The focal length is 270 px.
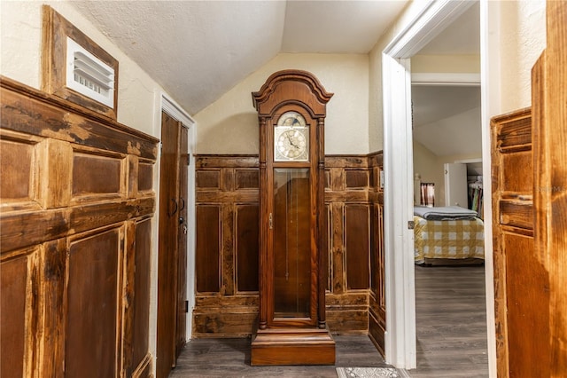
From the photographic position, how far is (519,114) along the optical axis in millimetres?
825

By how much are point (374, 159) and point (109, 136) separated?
6.10 ft

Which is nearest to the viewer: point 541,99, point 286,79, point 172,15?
point 541,99

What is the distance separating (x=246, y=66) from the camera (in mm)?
2146

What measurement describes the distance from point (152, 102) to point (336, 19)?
4.44 feet

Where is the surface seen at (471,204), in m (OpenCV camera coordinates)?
(4.55, 0.37, 6.60)

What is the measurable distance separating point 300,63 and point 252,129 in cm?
71

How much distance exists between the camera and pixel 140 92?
4.29 feet

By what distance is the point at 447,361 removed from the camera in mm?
1958

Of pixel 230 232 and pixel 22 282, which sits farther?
pixel 230 232

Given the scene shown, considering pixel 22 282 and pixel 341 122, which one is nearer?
pixel 22 282

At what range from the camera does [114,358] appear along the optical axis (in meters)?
1.08

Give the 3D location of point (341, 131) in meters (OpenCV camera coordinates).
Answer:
(0.51, -0.50, 2.40)

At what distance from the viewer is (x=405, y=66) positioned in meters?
1.96

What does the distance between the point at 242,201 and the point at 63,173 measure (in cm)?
158

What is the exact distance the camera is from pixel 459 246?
4418 mm

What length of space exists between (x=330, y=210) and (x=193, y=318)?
145 cm

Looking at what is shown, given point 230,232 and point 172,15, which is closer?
point 172,15

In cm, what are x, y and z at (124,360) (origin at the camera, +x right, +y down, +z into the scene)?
(-67, 72, 115)

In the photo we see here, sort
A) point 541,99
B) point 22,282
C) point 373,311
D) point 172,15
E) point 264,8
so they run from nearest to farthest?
point 541,99 < point 22,282 < point 172,15 < point 264,8 < point 373,311

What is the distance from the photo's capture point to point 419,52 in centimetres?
231

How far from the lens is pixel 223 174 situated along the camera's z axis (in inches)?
92.0

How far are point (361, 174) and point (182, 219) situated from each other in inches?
59.7
